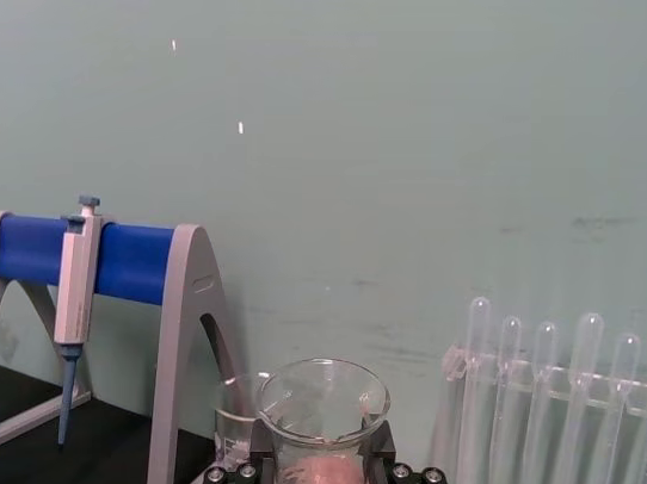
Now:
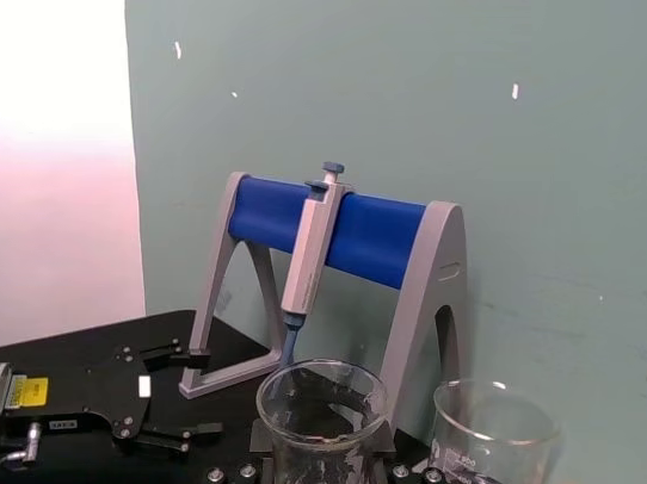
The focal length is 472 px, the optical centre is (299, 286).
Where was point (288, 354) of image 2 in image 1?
[69, 388]
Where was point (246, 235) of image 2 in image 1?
[14, 273]
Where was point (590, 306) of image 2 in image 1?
[322, 297]
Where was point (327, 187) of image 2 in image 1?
[84, 220]
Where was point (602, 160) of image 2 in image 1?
[309, 181]
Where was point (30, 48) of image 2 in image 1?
out of view
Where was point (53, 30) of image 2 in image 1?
out of view
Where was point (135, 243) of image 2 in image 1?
out of view
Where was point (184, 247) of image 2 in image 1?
out of view
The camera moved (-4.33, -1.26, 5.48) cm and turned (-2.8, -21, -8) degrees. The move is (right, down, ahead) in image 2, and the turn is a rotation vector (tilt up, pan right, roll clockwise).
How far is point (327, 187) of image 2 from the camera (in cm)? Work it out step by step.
Same point in image 1: (84, 220)
Lens distortion: small
Without the rotation = (84, 220) rotated by (2.8, 21, 8) degrees = (280, 187)
Shift in x = 280 - 327 = -47 px
Pixels from centre = 280 - 299 = -19 px
Depth = (focal length * move right - pixels from centre * move ahead) / shift = (472 * (-4.33) - (-19) * 5.48) / (-47) = (-2043.76 - (-104.12)) / (-47) = -1939.64 / (-47) = 41.3 cm
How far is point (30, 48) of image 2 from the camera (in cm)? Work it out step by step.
Same point in image 1: out of view, so can't triangulate
Depth by eye ~ 85.8 cm
